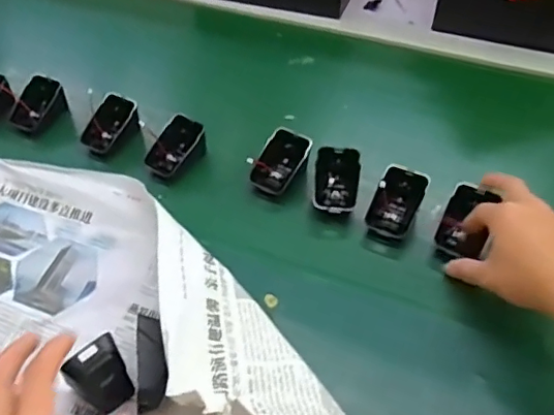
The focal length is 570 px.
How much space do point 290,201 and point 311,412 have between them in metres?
0.26

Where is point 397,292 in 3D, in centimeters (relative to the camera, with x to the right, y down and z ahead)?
(10.7, 7.6, 51.4)

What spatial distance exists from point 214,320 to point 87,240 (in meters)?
0.18

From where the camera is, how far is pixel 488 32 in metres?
0.76

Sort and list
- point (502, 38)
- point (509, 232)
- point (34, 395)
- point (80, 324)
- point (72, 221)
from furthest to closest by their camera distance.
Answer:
point (502, 38)
point (72, 221)
point (80, 324)
point (509, 232)
point (34, 395)

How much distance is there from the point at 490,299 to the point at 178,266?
0.27 metres

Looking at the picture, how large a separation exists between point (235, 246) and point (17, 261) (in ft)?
0.67

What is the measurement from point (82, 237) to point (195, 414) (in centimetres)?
20.5

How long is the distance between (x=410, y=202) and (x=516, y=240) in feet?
0.43

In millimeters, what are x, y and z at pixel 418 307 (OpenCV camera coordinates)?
(122, 87, 500)

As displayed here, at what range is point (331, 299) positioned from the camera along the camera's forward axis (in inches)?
20.43

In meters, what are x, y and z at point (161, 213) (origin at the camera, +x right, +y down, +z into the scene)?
(-0.098, 0.005, 0.484)

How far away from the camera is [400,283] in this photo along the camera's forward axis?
20.58 inches

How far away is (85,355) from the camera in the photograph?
404mm

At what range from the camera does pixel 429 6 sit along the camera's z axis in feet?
2.73

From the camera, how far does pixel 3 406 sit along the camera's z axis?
331 mm

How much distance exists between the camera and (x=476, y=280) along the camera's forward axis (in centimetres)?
47.1

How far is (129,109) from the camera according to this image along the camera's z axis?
2.069 ft

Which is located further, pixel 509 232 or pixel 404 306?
pixel 404 306

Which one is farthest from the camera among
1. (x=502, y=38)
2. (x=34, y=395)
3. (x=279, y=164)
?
(x=502, y=38)

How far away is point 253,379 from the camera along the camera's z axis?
405mm

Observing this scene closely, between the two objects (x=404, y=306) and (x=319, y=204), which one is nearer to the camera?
(x=404, y=306)

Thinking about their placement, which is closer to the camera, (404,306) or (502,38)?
(404,306)
